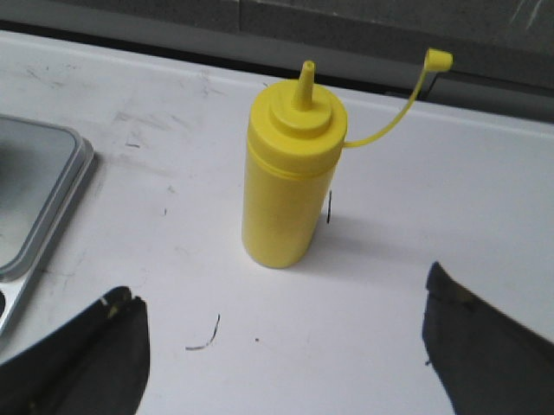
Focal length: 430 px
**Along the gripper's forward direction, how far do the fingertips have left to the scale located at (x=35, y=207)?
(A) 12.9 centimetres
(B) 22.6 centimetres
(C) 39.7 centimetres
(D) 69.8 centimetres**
B

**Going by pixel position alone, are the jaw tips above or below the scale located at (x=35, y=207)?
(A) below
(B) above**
A

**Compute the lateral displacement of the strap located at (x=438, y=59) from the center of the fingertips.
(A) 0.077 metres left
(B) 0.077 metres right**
B

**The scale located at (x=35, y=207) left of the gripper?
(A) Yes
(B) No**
A

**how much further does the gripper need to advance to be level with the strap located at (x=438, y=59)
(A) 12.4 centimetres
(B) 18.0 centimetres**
A

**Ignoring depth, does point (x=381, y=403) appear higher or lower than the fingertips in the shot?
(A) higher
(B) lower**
B

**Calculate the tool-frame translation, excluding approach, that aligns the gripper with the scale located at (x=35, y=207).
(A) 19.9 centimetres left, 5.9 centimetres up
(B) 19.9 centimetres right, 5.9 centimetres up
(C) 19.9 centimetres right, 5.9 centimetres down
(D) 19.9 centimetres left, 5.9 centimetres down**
D

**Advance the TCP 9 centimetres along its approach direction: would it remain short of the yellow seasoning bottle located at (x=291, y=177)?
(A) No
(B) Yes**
B

